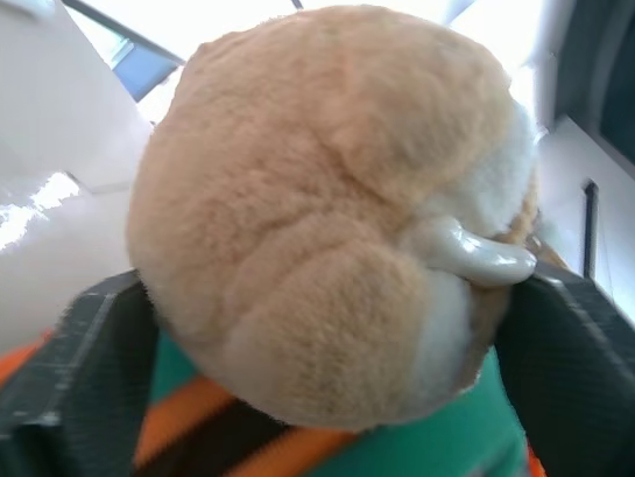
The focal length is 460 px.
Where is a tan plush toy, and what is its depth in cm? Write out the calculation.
Location: (331, 214)
Edge pixels: (245, 400), (428, 22)
Apparent span = sqrt((428 - 245)^2 + (400 - 22)^2) = 420 px
Real span ≈ 7.1 cm
Distance from the camera = focal length * real span / apparent span = 460 * 7.1 / 420 = 7.8 cm
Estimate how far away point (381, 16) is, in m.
0.08
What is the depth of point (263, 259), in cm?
7.3
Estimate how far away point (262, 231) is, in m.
0.07
